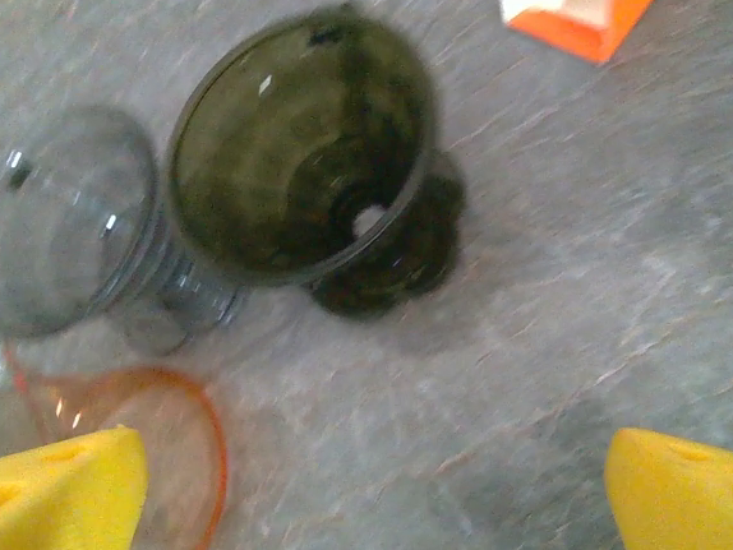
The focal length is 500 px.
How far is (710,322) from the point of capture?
183 mm

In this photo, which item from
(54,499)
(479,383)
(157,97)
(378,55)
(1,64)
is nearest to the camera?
(54,499)

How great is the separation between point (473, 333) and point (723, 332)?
0.092 meters

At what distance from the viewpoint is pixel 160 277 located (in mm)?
227

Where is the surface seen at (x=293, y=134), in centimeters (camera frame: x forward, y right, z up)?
(21.3, -3.1, 6.0)

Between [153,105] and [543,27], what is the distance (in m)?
0.244

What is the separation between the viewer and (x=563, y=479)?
0.611 ft

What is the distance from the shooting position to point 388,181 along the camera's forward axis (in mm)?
227

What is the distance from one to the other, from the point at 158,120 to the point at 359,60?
7.48 inches

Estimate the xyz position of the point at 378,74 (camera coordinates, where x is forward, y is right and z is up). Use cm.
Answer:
(18.5, 0.5, 7.5)

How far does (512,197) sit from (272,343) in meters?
0.134

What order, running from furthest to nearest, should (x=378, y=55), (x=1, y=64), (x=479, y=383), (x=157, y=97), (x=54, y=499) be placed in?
(x=1, y=64) > (x=157, y=97) > (x=479, y=383) > (x=378, y=55) > (x=54, y=499)

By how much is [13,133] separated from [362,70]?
32.6 centimetres

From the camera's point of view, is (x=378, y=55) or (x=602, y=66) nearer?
(x=378, y=55)

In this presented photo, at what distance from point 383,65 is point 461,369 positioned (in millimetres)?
125

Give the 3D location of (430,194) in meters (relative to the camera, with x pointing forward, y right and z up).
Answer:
(0.228, 0.030, 0.037)

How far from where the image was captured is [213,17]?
33.1 cm

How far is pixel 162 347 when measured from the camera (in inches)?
10.41

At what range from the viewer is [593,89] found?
22.3cm

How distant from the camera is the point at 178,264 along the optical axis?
0.792 ft

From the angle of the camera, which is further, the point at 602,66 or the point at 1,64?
the point at 1,64

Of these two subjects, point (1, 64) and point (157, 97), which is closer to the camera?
point (157, 97)

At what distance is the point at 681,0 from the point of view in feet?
0.720
